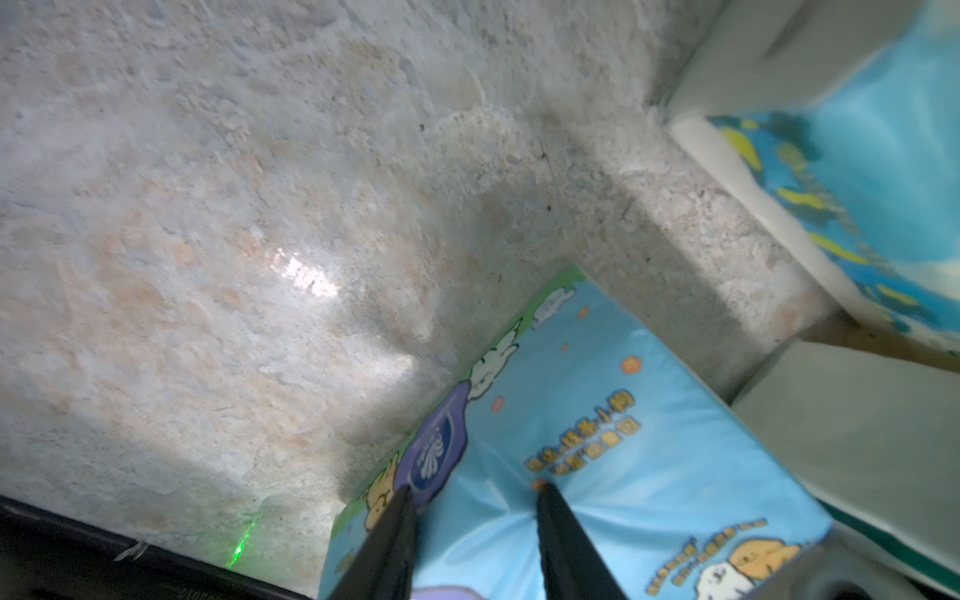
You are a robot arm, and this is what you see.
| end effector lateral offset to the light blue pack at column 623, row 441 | right: 0.037 m |
